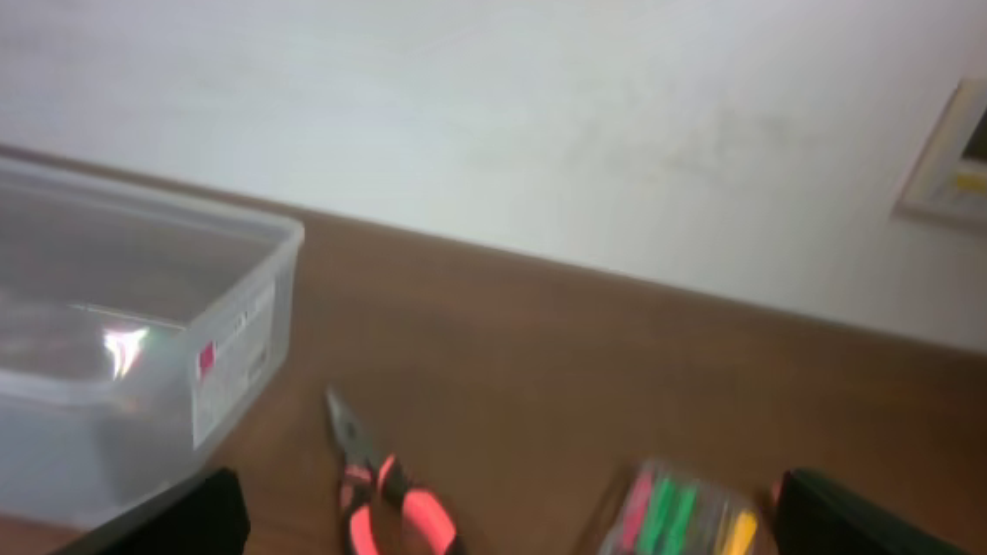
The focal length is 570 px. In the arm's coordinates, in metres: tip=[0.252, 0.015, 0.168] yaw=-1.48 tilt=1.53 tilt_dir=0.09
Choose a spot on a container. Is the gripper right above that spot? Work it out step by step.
Container: pixel (122, 279)
Spot straight below the gripper: below the picture
Gap right in the picture ≈ -0.250 m
Gap up in the picture ≈ 0.284 m
Picture right, in the arm's axes = (cos(yaw), sin(yaw)) = (cos(-1.48), sin(-1.48)) = (0.091, -0.996)
Picture up, in the arm's axes = (-sin(yaw), cos(yaw)) = (0.996, 0.091)
Move = gap right * picture right + gap up * picture up = -0.250 * (0.091, -0.996) + 0.284 * (0.996, 0.091) = (0.260, 0.275) m
Goal = tip + move = (0.252, 0.015) + (0.260, 0.275) = (0.512, 0.290) m
Distance to move = sqrt(0.260^2 + 0.275^2) = 0.378 m
Lined up (within 0.02 m)? 0.378 >= 0.02, so no
